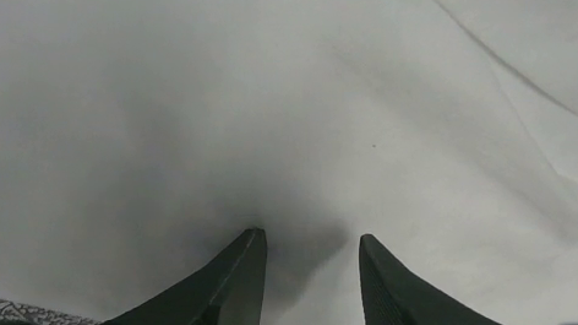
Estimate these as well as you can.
What is the depth gap between the gripper fingertips and the white cloth at (173, 69), along the approach direction only? Answer in m. Just the number.
0.016

What's the lateral misalignment of the white cloth at (173, 69) relative to the jaws? Answer in m. Just the number. Use signs: + is left.
+0.033

